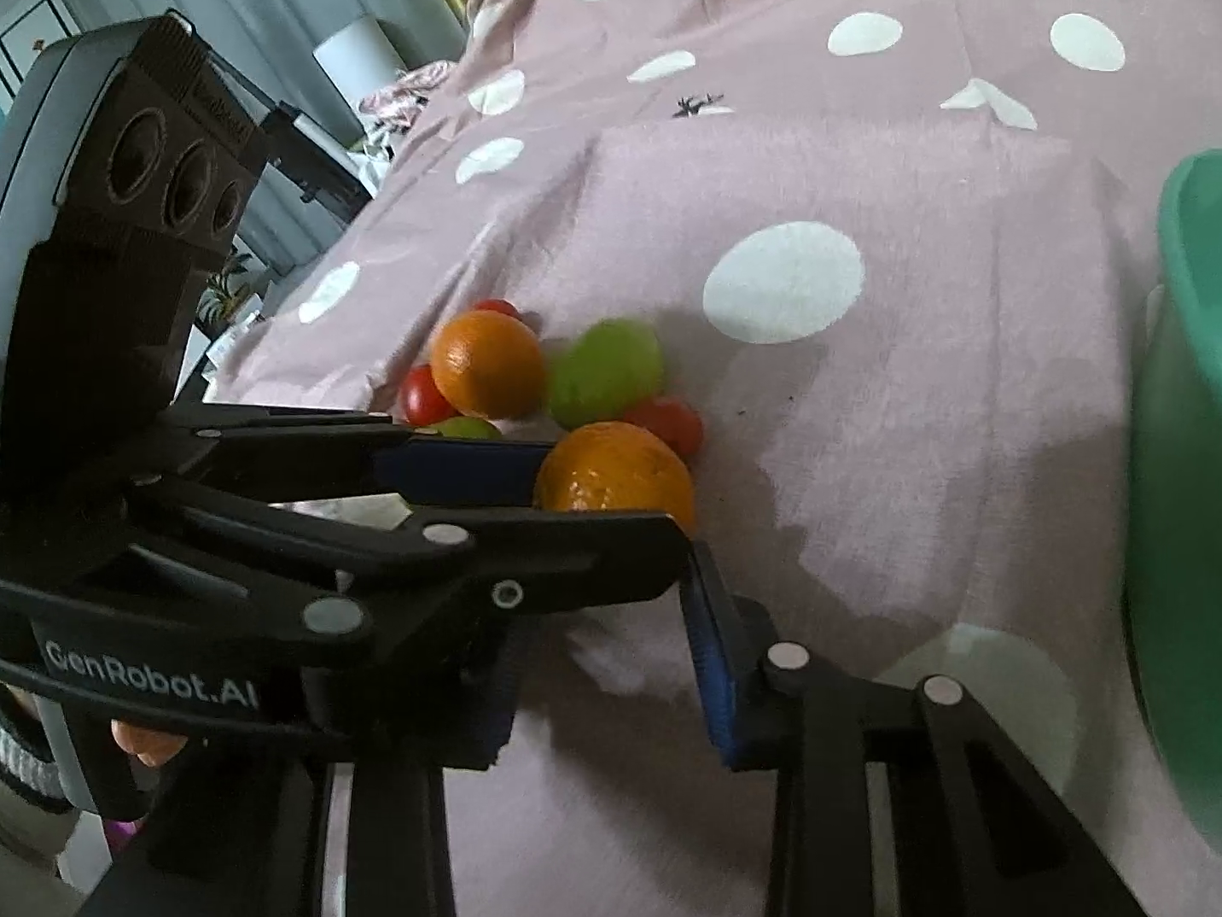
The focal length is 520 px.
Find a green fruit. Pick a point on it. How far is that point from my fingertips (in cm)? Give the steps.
Where the fingertips would meet: pixel (618, 567), depth ≈ 12.9 cm
Green fruit: pixel (613, 365), depth ≈ 17.0 cm
Forward = object depth − fingertip depth = 17.0 − 12.9 = 4.1 cm
Right of the fingertips ≈ -0.2 cm
Down from the fingertips ≈ -5.5 cm
Total distance = √(forward² + right² + down²) = √(4.1² + (-0.2)² + (-5.5)²) = 6.9 cm
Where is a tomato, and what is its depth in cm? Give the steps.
Pixel: (670, 418)
Edge pixels: (641, 402), (702, 443)
Span in the image = √((702 − 641)² + (443 − 402)²) = 73 px
Real span ≈ 2.2 cm
Depth = focal length × real span / span in the image = 520 × 2.2 / 73 = 15.7 cm
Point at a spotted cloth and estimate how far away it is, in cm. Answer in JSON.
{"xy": [859, 130], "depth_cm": 20.2}
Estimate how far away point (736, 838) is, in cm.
8.4
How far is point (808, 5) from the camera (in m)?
0.341
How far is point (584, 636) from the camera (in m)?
0.147
